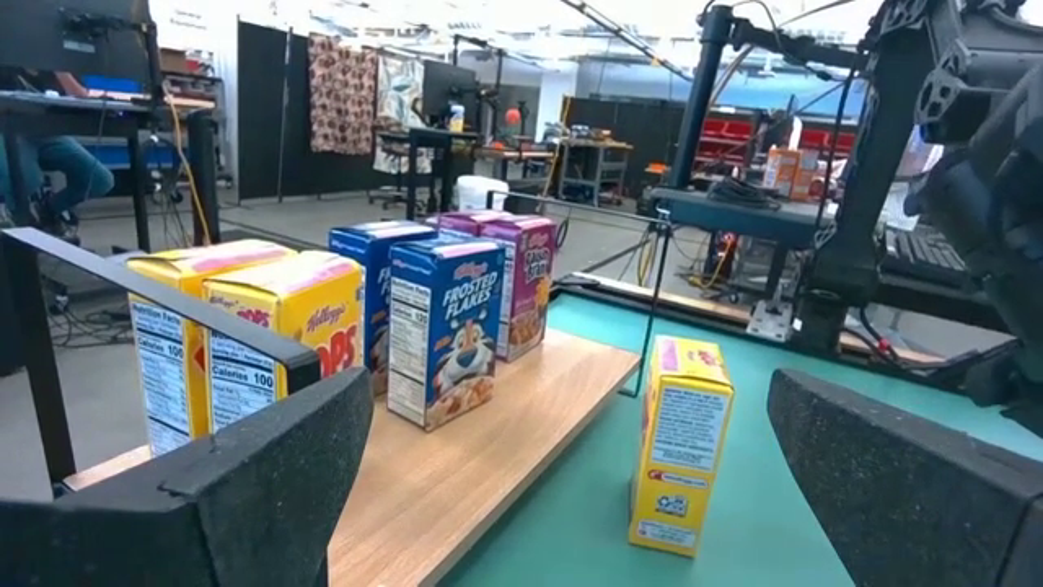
1. Assuming the camera doesn't move, which way should the small yellow cardboard cereal box @ (168, 335) be pushed sideways so it sits in the horizontal centre of the image?
right
2. Pick the blue cereal box @ (447, 269) as your reference: is the small yellow cardboard cereal box @ (168, 335) to the left or to the right in the frame?
left
3. State whether the small yellow cardboard cereal box @ (168, 335) lies to the right or left of the pink box @ (527, 233) as seen in the image.
left
4. Would getting the small yellow cardboard cereal box @ (168, 335) to the pink box @ (527, 233) involve moving it closer to the camera or farther from the camera?
farther
5. The blue cereal box @ (447, 269) narrower than 50 mm? Return a boolean.
false
6. The small yellow cardboard cereal box @ (168, 335) doesn't move. Which direction in the frame, up or down, does the pink box @ (527, 233) have to travel to reach it?
down
